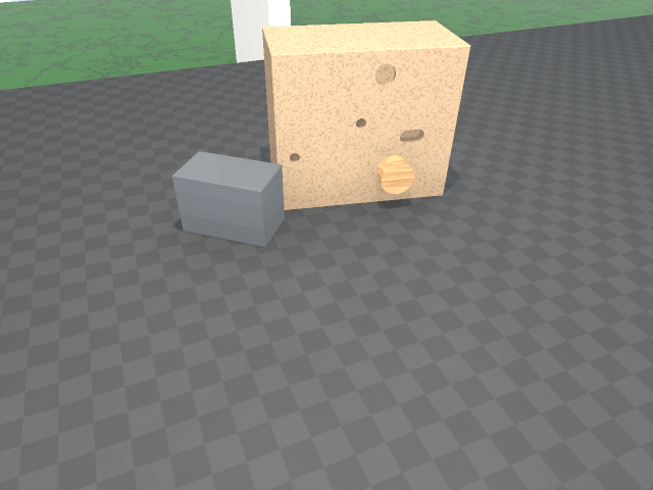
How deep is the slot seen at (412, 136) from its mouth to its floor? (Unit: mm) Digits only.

8

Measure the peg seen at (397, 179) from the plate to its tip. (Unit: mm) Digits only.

13

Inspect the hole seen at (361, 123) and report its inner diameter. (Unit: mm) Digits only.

8

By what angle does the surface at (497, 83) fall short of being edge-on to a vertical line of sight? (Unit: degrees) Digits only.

90

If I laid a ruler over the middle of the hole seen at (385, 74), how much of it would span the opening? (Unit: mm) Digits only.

15

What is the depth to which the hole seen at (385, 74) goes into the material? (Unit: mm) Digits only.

3

